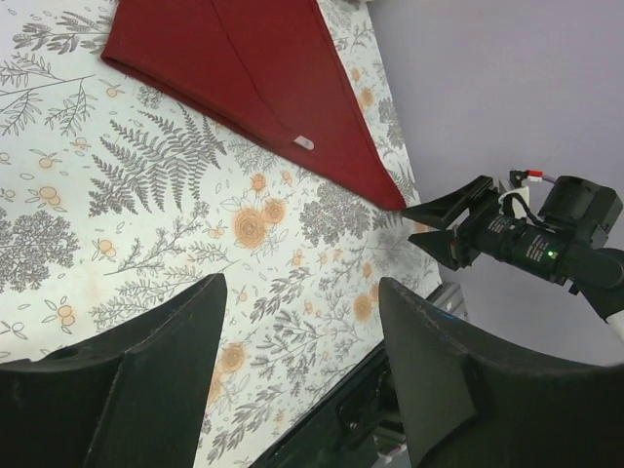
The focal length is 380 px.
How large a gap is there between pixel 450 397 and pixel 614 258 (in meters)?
0.419

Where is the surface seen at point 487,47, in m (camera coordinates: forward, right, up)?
(0.579, 0.281, 0.291)

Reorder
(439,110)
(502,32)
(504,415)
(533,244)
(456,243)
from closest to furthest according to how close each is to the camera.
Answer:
(504,415) → (533,244) → (456,243) → (502,32) → (439,110)

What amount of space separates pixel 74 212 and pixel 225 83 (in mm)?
211

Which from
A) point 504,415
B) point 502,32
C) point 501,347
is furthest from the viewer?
point 502,32

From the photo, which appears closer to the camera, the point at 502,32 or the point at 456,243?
the point at 456,243

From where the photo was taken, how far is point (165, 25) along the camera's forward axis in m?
0.381

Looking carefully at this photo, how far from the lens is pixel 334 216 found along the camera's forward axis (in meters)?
0.531

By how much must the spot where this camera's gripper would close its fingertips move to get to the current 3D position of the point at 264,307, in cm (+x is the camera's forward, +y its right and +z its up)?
(28.7, -4.4, -6.2)

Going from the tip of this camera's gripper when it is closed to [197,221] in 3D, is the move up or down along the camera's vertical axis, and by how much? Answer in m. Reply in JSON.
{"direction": "up", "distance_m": 0.034}

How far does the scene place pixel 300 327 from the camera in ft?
1.542

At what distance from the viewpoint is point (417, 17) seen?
0.629m

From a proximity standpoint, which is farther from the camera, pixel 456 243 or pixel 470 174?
pixel 470 174

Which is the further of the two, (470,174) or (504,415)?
(470,174)

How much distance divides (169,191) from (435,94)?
19.47 inches

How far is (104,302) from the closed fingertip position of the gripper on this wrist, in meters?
0.246

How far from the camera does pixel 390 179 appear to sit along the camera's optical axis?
24.19 inches

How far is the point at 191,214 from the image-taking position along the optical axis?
0.386m

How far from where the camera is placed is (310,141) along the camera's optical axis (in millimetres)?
502

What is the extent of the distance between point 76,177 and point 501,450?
0.350 m

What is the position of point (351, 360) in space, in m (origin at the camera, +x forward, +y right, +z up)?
(0.526, 0.065, -0.169)

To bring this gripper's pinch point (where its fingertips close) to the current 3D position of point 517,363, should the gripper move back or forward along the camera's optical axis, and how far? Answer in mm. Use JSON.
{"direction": "back", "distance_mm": 83}

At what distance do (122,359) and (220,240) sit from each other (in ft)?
1.121

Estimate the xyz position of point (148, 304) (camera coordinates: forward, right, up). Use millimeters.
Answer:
(349, -143, -61)

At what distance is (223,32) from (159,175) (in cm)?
18.8

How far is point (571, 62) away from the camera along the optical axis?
52.2cm

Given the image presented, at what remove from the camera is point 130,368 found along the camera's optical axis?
70mm
